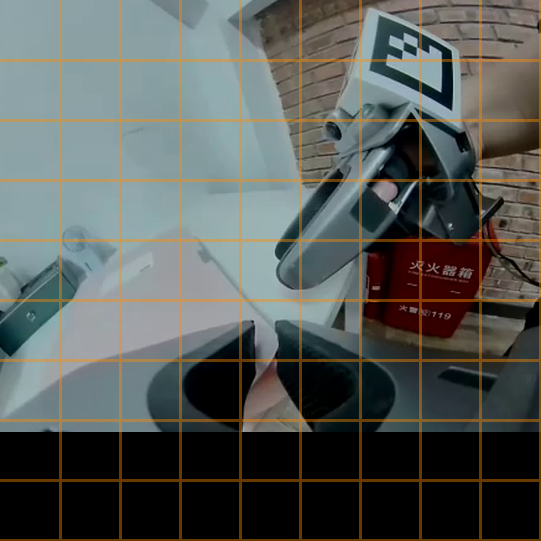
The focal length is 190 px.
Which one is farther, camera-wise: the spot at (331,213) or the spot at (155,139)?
the spot at (155,139)
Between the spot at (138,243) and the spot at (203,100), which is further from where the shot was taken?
the spot at (203,100)
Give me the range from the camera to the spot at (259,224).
about 345mm
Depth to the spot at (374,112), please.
about 95mm
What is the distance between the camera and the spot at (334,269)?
about 110mm
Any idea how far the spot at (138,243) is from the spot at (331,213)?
about 551mm
